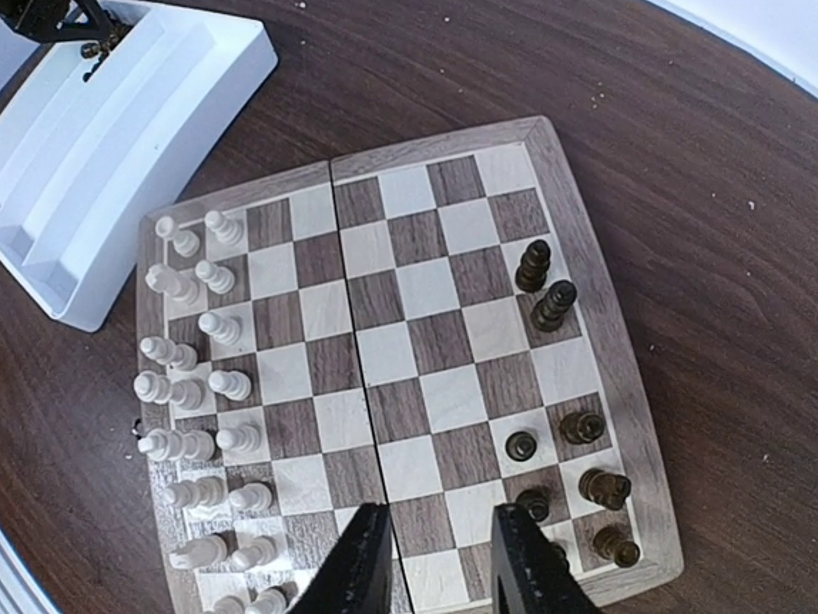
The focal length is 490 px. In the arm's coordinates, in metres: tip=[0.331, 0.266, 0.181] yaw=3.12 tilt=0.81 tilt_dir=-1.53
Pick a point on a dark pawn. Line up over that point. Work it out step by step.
Dark pawn: pixel (532, 271)
Going straight down, the gripper lands at: (462, 487)
Error right in the picture ~ 0.039 m
Error up in the picture ~ 0.103 m
Picture right, in the arm's axes = (cos(yaw), sin(yaw)) = (cos(3.12), sin(3.12)) = (-1.000, 0.022)
Picture up, in the arm's axes = (-sin(yaw), cos(yaw)) = (-0.022, -1.000)
Move = error right * picture right + error up * picture up = 0.039 * (-1.000, 0.022) + 0.103 * (-0.022, -1.000) = (-0.041, -0.102) m
Goal = tip + move = (0.331, 0.266) + (-0.041, -0.102) = (0.290, 0.164) m
Length of the move = sqrt((-0.041)**2 + (-0.102)**2) = 0.110 m
Lined up already (within 0.02 m)? 0.110 >= 0.02, so no
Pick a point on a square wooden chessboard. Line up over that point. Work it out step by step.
Square wooden chessboard: pixel (392, 354)
Going straight down, the gripper lands at: (462, 487)
Error right in the picture ~ -0.035 m
Error up in the picture ~ 0.070 m
Picture right, in the arm's axes = (cos(yaw), sin(yaw)) = (cos(3.12), sin(3.12)) = (-1.000, 0.022)
Picture up, in the arm's axes = (-sin(yaw), cos(yaw)) = (-0.022, -1.000)
Move = error right * picture right + error up * picture up = -0.035 * (-1.000, 0.022) + 0.070 * (-0.022, -1.000) = (0.033, -0.071) m
Goal = tip + move = (0.331, 0.266) + (0.033, -0.071) = (0.364, 0.195) m
Length of the move = sqrt(0.033**2 + (-0.071)**2) = 0.078 m
Lined up already (within 0.02 m)? 0.078 >= 0.02, so no
